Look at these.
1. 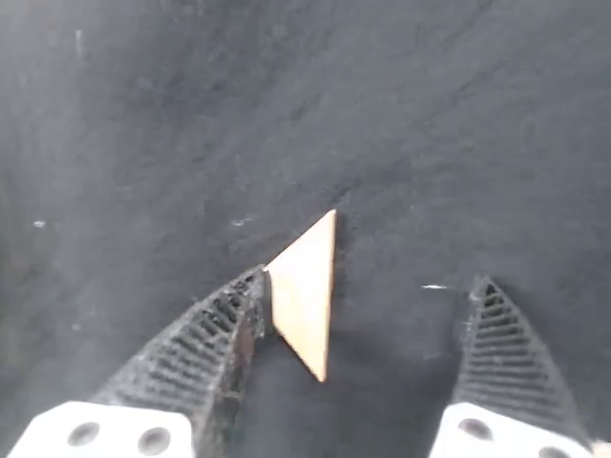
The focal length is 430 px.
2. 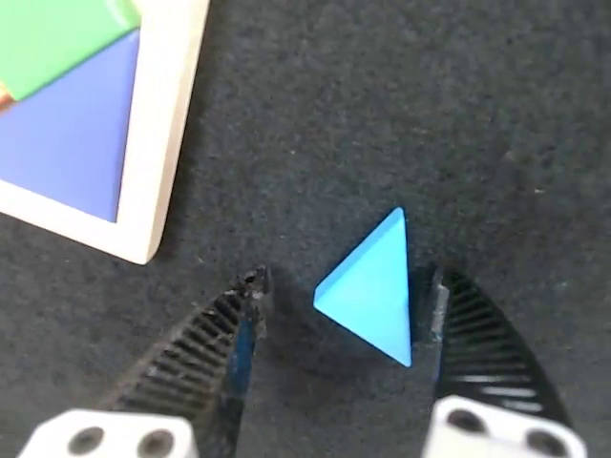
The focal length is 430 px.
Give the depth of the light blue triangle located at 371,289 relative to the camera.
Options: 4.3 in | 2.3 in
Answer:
4.3 in
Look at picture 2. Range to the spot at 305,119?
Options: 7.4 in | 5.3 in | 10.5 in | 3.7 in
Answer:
3.7 in
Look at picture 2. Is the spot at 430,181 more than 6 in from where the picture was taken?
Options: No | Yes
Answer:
No
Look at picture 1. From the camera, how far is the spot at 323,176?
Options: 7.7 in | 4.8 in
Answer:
4.8 in
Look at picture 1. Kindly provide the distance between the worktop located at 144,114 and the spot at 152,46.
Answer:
0.8 in
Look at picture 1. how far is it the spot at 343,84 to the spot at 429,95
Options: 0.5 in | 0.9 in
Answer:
0.9 in
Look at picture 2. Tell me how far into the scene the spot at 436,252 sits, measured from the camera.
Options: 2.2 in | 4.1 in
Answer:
4.1 in
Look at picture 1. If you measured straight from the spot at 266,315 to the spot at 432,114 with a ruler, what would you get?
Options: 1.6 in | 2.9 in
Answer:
2.9 in
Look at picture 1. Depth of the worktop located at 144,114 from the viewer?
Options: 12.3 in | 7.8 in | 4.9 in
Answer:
4.9 in
